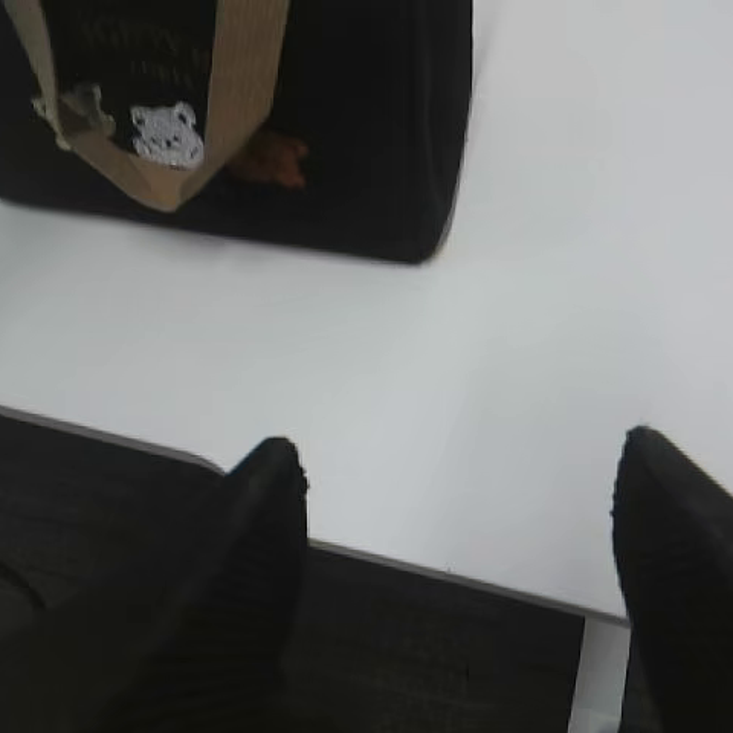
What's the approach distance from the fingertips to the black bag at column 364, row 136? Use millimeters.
245 mm.
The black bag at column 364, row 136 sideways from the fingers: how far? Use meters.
Left 0.040 m.
